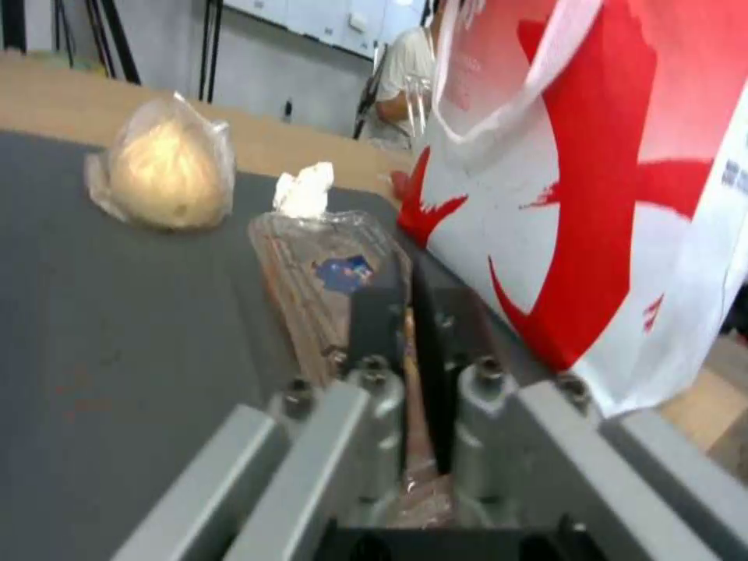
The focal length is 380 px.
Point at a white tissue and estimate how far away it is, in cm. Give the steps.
Location: (300, 197)
Opposite edges: (276, 190), (328, 190)
Size in the image = 328 - 276 = 52 px
Physical size ≈ 5.0 cm
Distance = focal length * physical size / size in the image = 380 * 5.0 / 52 = 36.5 cm
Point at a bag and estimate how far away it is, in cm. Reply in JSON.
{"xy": [577, 188], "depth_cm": 26.5}
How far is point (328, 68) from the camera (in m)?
2.962
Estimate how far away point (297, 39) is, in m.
2.758
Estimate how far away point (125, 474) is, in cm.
15.2
